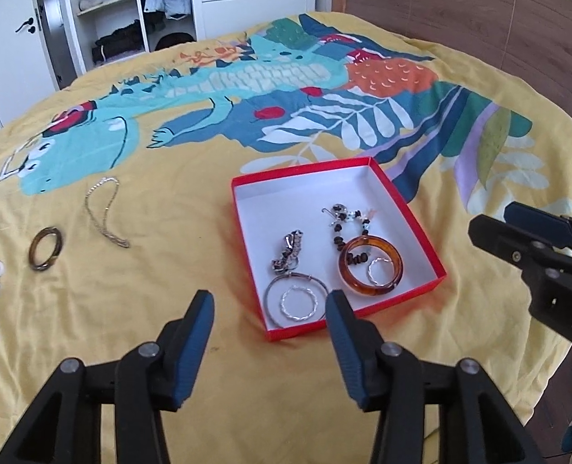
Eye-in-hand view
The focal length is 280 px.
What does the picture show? It shows black gripper fingers near an open box of bracelets and other jewellery on a colourful bedspread.
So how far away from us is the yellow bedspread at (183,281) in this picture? Looks like 0.296 m.
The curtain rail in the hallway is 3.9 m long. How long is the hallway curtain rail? The hallway curtain rail is 3.9 m long.
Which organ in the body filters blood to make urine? The kidney
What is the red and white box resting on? The red and white box is resting on a yellow patterned bedspread.
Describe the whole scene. A yellow bedspread with a bright, colourful printed design covers a bed. An open box with red edges holds several bracelets and similar pieces, and two more pieces lie on the fabric to its left. Black gripper parts reach in from the bottom and right edges, and white furniture stands in the background.
